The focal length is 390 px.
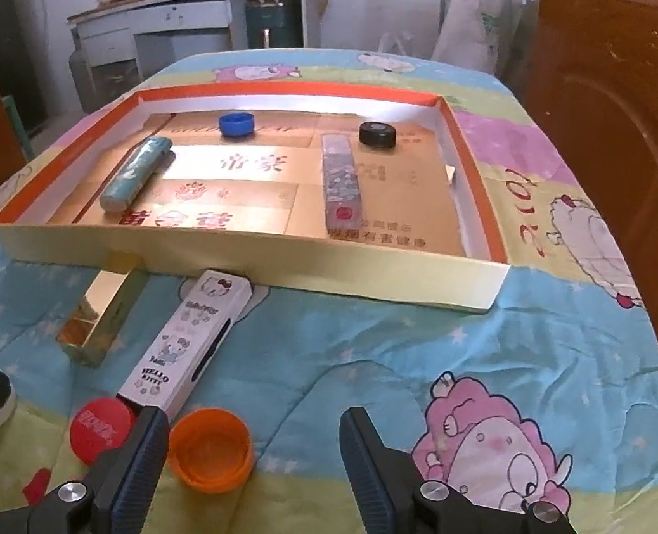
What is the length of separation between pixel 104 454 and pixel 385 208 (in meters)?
0.203

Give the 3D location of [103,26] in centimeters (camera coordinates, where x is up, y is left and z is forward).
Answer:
(124.0, 101.6, 142.4)

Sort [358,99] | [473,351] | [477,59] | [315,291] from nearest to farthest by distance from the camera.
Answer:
[473,351] → [315,291] → [358,99] → [477,59]

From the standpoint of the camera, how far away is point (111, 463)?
0.073 metres

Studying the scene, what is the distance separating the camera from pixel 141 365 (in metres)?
0.143

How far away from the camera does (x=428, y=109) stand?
13.07 inches

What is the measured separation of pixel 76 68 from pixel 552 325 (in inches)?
99.25

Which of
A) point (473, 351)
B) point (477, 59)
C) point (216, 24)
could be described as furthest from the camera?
point (216, 24)

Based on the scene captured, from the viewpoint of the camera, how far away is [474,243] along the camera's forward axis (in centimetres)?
21.4

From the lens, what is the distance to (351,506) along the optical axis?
118 mm

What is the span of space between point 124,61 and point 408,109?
6.303 feet

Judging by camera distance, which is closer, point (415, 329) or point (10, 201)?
point (415, 329)

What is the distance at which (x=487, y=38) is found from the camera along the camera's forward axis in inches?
45.61

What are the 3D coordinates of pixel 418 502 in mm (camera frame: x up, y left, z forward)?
(-49, -21, 72)

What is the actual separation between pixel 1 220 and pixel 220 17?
1640 mm

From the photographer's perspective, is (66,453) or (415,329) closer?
(66,453)

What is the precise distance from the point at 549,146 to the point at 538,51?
717 mm

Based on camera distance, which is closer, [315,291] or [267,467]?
[267,467]

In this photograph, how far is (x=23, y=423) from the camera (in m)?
0.125

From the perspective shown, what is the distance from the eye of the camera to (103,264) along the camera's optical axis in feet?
0.639

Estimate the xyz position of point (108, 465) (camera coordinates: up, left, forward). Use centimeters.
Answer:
(-4.6, 5.1, 7.2)

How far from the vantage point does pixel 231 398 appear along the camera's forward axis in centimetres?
14.6

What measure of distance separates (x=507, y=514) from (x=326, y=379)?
0.096 m
